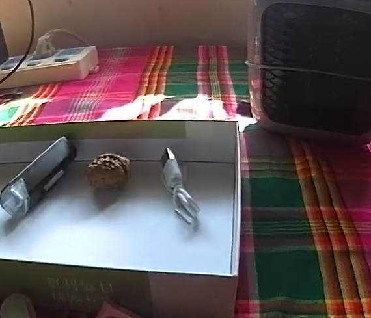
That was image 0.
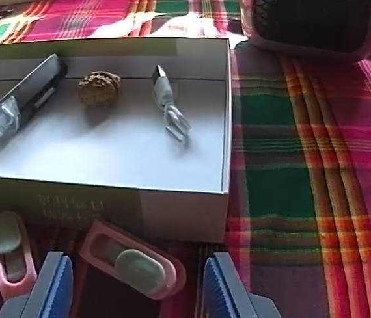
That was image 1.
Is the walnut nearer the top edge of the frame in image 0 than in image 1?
No.
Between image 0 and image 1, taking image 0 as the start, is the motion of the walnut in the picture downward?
No.
